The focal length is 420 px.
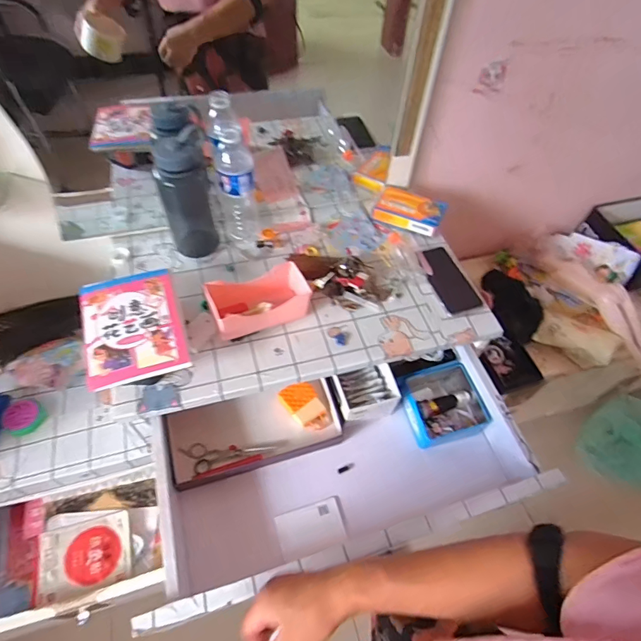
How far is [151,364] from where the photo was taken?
0.57m

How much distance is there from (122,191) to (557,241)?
1.28m

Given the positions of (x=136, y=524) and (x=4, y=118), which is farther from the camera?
(x=136, y=524)

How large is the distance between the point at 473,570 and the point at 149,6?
1.82m

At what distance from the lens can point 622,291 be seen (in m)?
1.08

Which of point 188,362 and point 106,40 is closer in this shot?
point 188,362

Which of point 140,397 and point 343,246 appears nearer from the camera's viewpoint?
point 140,397

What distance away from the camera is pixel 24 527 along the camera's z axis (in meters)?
0.81

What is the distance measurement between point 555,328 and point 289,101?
3.533ft

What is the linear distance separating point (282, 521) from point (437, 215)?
25.76 inches

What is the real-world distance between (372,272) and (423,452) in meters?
0.34

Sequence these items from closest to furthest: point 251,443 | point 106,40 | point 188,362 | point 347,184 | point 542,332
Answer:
point 188,362 → point 251,443 → point 347,184 → point 542,332 → point 106,40

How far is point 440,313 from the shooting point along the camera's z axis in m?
0.75

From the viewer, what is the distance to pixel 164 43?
122.8cm

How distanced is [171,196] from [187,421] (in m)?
0.38

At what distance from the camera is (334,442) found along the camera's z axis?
0.72m

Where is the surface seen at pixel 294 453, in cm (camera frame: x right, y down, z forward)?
(-4.3, 22.6, 71.2)

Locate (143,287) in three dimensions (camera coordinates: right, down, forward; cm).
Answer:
(-27.5, -5.2, 65.5)

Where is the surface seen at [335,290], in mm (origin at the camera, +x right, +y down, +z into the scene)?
(27, -54, 752)

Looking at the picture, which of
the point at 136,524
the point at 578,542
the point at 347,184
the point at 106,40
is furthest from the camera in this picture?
the point at 106,40

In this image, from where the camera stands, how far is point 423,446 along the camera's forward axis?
2.408 ft

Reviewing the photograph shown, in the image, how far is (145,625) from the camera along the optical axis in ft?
1.63

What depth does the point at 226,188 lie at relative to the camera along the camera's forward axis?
72.3 centimetres
